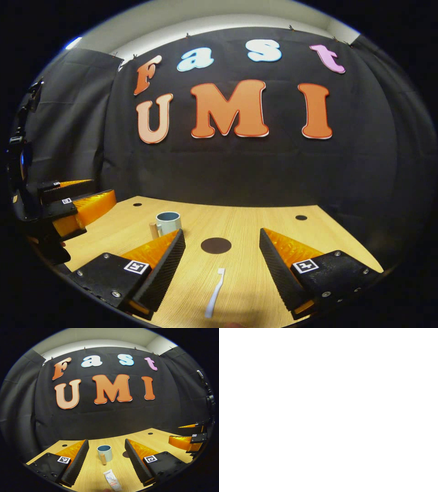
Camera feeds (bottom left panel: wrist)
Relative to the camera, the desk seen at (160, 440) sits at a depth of 44.1 centimeters.
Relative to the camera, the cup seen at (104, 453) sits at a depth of 29.9 centimeters.
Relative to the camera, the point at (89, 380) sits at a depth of 71.7 centimeters.
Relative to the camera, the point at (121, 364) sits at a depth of 75.3 centimeters.
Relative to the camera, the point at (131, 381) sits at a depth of 76.7 centimeters.
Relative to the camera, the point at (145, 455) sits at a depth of 7.2 centimeters.
